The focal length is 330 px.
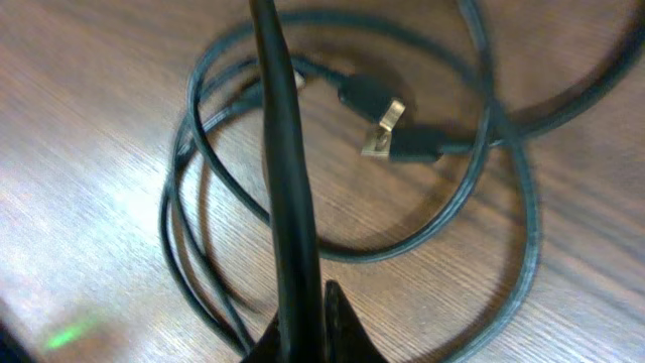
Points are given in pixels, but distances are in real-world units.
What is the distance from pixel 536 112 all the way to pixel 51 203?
333 mm

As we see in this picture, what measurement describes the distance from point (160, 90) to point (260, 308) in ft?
0.475

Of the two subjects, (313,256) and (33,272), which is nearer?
(313,256)

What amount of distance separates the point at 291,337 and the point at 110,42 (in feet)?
0.773

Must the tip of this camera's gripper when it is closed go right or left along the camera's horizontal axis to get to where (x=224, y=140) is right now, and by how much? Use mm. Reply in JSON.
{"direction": "left", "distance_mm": 54}

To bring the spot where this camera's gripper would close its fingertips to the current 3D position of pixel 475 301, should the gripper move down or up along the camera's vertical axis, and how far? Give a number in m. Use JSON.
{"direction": "down", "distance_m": 0.018}

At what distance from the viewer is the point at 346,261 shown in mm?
162

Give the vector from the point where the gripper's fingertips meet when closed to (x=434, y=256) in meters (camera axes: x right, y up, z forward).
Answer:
(0.052, 0.001, 0.051)

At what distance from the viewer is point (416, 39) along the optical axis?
0.454 feet

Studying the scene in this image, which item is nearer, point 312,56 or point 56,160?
point 312,56

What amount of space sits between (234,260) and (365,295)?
80 millimetres

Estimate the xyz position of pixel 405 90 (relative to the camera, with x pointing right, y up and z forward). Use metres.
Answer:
(0.038, 0.039, 0.144)

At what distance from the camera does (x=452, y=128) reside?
138 millimetres

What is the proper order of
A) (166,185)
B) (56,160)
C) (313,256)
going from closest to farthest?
(313,256) < (166,185) < (56,160)

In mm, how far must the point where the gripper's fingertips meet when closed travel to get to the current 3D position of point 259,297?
105

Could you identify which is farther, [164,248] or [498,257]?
[164,248]

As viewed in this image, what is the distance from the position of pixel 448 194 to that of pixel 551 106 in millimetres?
50

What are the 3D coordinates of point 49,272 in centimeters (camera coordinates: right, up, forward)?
(-23.0, -7.9, 27.5)

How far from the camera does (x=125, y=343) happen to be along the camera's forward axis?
9.60 inches

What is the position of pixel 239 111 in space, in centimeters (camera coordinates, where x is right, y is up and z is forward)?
(-4.4, 3.7, 17.9)

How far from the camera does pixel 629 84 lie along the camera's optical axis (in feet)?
0.372

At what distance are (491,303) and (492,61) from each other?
0.100 m

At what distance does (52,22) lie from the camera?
236 mm

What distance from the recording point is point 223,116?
183mm

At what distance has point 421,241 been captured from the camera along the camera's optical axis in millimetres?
146

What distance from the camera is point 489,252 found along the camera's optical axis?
5.40 inches

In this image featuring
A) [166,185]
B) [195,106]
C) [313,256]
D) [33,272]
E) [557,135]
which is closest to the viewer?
[313,256]
